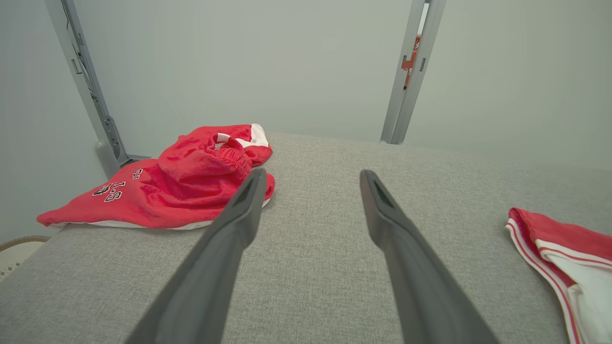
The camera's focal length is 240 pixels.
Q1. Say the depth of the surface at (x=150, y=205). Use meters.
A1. Approx. 0.240 m

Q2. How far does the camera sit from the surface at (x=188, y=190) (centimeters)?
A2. Approx. 25.5 cm

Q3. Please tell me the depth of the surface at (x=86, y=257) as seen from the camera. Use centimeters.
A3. Approx. 21.5 cm

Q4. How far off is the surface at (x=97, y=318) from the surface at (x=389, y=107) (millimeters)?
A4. Approx. 750 mm

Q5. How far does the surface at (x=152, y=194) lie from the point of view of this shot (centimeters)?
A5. Approx. 26.2 cm

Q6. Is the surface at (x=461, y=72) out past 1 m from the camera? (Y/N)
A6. N

